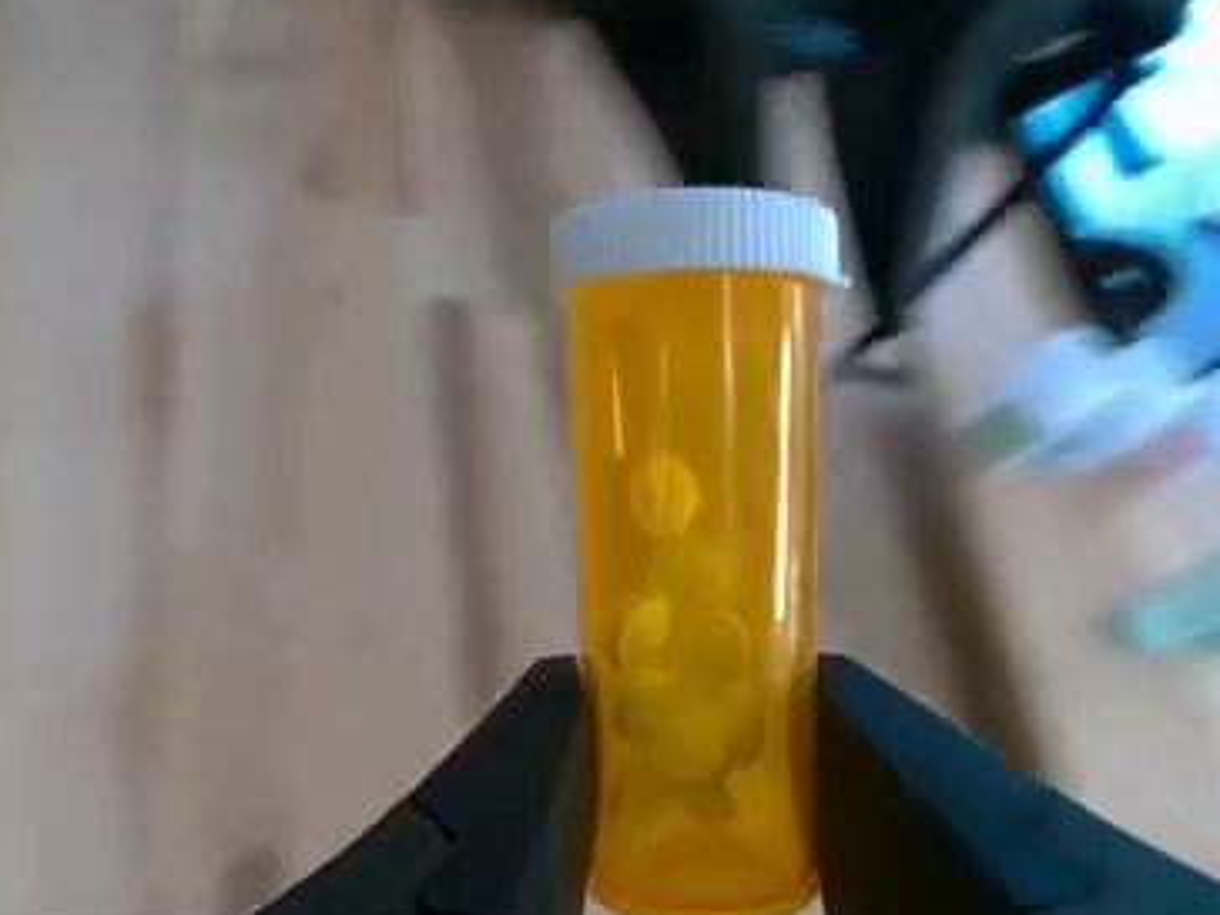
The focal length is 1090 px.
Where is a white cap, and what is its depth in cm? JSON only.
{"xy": [655, 229], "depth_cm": 9.4}
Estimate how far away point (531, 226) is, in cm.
46.1
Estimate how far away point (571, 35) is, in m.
0.546
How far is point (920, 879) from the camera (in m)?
0.072
